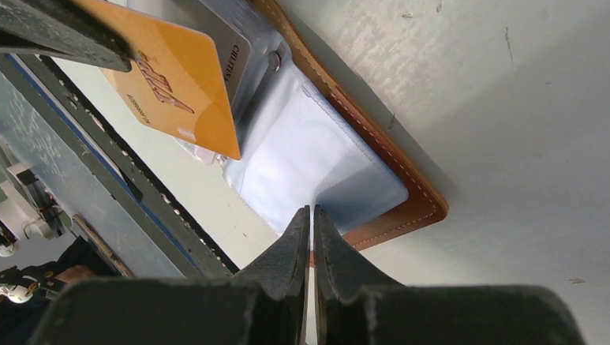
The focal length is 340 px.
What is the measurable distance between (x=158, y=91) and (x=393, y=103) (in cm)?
8.7

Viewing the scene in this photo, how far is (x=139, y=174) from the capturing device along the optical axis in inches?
11.86

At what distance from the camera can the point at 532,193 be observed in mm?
96

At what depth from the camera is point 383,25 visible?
0.319 feet

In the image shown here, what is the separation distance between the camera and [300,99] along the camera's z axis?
0.12 metres

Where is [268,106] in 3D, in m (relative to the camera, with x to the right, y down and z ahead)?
(-0.014, -0.025, 0.131)

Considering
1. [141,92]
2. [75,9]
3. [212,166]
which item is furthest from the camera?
[212,166]

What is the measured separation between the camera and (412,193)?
116 millimetres

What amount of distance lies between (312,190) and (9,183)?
3.512 ft

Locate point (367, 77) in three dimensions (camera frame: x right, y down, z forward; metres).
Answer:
(0.020, -0.031, 0.110)

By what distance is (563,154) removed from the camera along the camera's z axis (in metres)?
0.09

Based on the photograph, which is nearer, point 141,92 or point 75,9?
point 75,9

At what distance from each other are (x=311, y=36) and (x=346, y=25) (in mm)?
15

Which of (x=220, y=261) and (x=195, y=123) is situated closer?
(x=195, y=123)

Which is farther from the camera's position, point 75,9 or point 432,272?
point 432,272

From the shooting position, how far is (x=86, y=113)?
298 mm

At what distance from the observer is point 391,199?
0.12m

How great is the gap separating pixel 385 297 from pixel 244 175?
145 millimetres

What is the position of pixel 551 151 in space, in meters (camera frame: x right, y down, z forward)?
(0.065, -0.005, 0.087)

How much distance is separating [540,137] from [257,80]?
0.09m

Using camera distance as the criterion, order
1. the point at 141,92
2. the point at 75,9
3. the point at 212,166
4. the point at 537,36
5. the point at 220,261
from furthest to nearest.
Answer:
the point at 220,261 → the point at 212,166 → the point at 141,92 → the point at 75,9 → the point at 537,36

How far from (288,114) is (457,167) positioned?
6.2 cm

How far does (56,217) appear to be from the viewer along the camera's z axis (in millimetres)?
902
